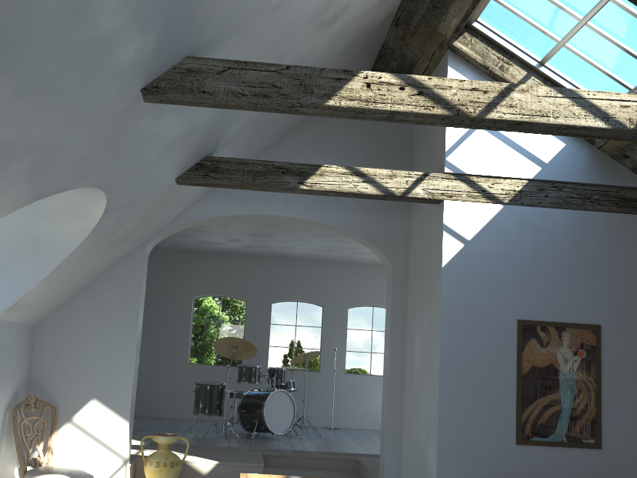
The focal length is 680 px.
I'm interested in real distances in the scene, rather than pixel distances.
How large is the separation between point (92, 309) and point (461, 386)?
367 centimetres

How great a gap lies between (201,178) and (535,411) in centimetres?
347

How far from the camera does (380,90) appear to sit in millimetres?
4060

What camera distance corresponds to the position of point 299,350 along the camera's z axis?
12.2 m

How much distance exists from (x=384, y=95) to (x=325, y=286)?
842 centimetres

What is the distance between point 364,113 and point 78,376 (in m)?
4.26

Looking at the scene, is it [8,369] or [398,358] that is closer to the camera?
[8,369]

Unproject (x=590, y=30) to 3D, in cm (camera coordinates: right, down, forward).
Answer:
(213, -163, 550)

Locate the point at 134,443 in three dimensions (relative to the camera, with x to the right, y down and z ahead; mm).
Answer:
(-2287, 2541, 8308)

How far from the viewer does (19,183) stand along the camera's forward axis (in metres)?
3.82

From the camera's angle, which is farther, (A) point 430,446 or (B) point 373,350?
(B) point 373,350

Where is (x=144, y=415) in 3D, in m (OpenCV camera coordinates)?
(-3.01, 3.04, 11.58)

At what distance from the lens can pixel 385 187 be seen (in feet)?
19.8

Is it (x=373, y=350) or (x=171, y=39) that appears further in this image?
(x=373, y=350)

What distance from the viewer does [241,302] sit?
1220cm

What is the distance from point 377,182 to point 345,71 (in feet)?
6.75

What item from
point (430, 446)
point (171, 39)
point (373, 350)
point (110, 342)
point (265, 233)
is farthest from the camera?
point (373, 350)

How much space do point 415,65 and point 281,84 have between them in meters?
3.22

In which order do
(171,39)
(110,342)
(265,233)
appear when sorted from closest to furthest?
(171,39) < (110,342) < (265,233)

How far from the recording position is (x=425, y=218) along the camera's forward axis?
6672 millimetres

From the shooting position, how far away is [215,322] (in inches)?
476

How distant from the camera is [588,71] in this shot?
5.94 meters

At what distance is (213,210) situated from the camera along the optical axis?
23.3 feet
